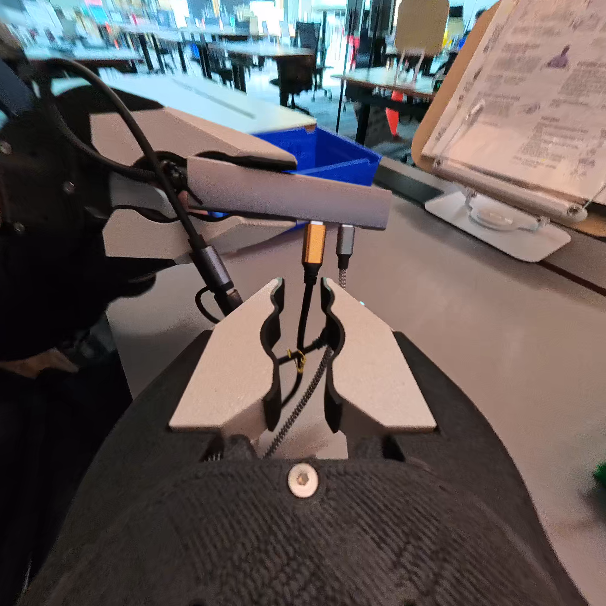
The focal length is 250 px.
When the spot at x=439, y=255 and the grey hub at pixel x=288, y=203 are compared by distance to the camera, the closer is the grey hub at pixel x=288, y=203.
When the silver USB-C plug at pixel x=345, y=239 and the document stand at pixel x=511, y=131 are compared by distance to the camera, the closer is the silver USB-C plug.
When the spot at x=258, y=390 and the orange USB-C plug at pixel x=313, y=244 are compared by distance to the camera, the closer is the spot at x=258, y=390.
